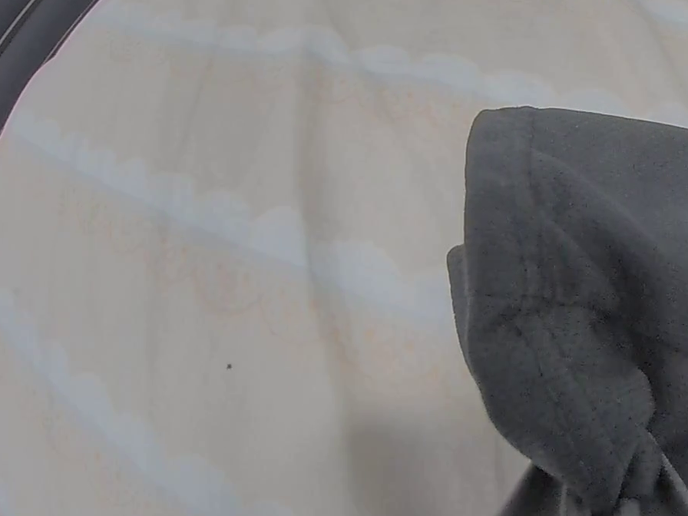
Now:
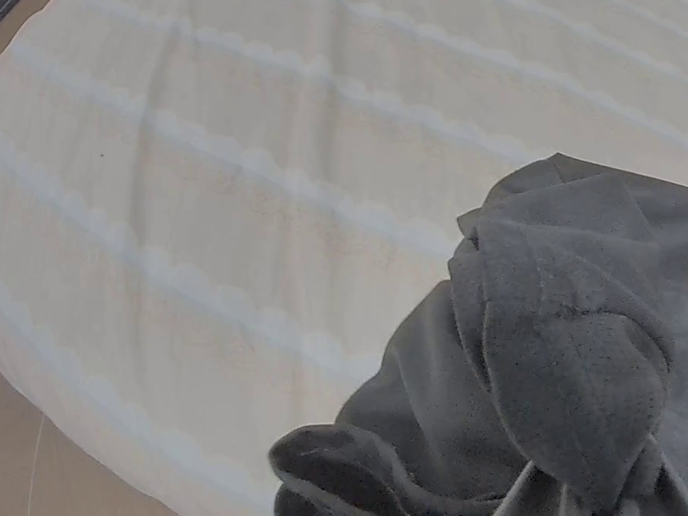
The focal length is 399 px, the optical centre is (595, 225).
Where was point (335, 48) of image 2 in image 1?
[674, 81]
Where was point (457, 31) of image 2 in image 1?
out of view
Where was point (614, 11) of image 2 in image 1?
out of view
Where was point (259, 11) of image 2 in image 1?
[480, 8]
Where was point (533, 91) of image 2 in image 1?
out of view
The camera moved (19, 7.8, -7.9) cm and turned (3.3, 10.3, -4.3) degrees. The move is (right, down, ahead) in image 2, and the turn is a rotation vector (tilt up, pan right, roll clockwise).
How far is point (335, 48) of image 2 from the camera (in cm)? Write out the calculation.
In image 1: (674, 81)
Lens distortion: too large to triangulate
Estimated depth: about 23.6 cm
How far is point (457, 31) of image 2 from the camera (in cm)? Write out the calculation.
In image 1: out of view, so can't triangulate
Estimated depth: about 28.2 cm
